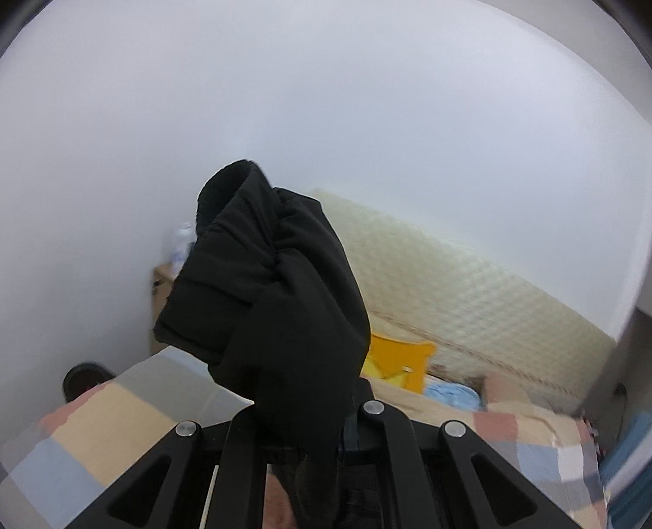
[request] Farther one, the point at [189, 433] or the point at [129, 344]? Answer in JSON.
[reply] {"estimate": "point at [129, 344]"}
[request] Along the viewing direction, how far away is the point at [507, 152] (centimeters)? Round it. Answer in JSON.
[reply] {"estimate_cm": 85}
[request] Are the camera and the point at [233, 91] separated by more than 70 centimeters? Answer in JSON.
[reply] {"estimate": true}
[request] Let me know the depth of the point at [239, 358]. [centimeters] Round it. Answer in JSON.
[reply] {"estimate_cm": 6}
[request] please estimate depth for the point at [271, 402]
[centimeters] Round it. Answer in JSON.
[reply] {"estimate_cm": 6}
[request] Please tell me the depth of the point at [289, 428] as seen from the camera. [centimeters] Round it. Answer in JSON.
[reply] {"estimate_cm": 6}
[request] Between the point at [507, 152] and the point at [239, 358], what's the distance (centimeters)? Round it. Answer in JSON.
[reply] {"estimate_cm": 122}
